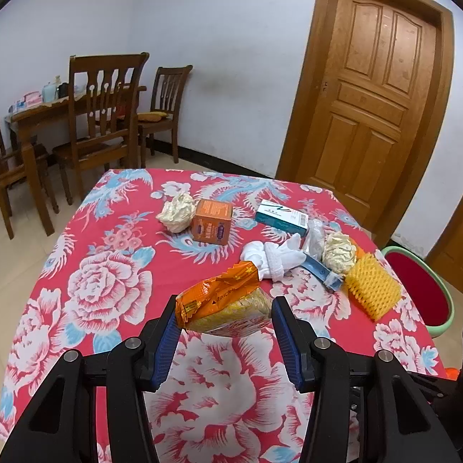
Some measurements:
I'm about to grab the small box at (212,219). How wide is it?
5.0 cm
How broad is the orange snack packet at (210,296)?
1.6 cm
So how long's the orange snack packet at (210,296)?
4.5 cm
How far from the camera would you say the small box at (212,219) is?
28.3 cm
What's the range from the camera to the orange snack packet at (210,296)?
10.1 cm
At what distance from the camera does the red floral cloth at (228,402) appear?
15.6 cm
